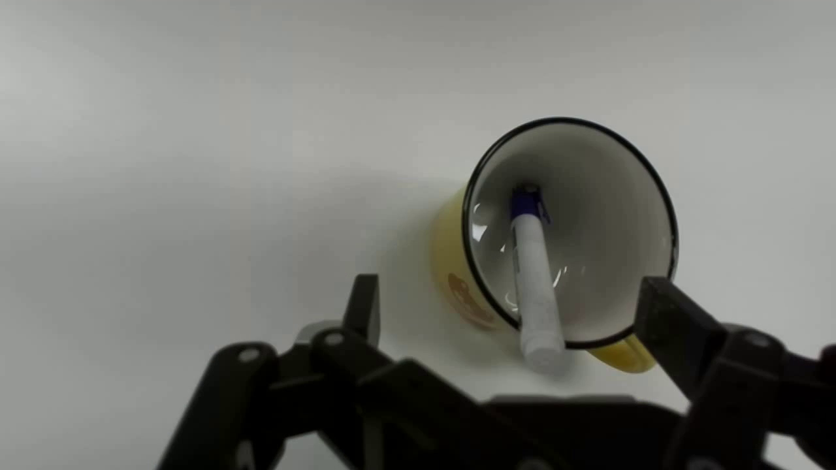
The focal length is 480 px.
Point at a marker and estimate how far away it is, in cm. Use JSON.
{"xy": [541, 333], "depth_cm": 16.0}
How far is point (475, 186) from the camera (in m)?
0.182
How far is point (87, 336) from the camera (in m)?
0.228
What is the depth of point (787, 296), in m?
0.307
